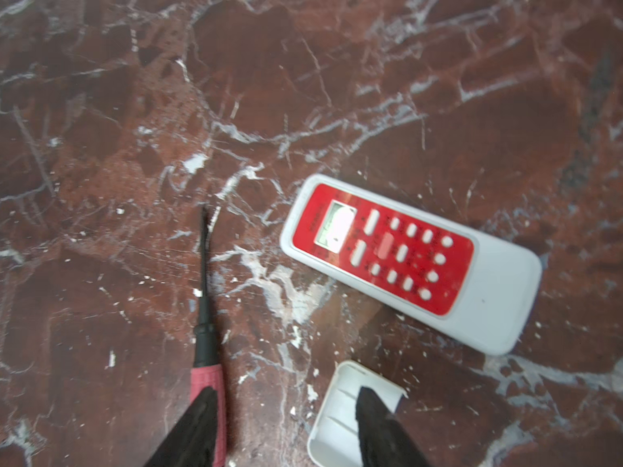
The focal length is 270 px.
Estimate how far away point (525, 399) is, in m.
0.140
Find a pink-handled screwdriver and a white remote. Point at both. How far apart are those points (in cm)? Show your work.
Pink-handled screwdriver: at (206, 372), depth ≈ 17.0 cm
White remote: at (453, 276), depth ≈ 14.4 cm
Offset in the image plane ≈ 15.0 cm
Depth offset = 17.0 − 14.4 = 2.6 cm
Distance = √(offset in the image plane² + depth offset²) = √(15.0² + 2.6²) = 15.2 cm
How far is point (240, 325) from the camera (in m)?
0.189
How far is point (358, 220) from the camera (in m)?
0.164
